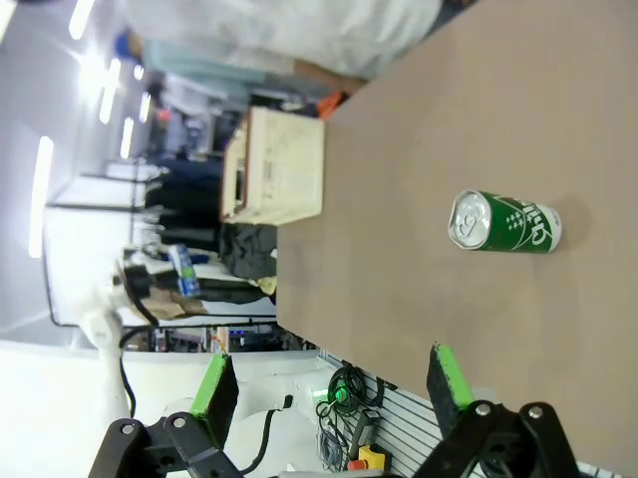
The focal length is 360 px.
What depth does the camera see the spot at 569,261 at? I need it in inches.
Around 12.7 in.
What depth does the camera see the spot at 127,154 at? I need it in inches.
Around 111.9 in.
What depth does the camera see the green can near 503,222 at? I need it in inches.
Around 11.3 in.
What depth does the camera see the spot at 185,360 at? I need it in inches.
Around 67.8 in.
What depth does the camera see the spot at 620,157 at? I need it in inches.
Around 10.3 in.
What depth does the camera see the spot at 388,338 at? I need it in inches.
Around 24.8 in.
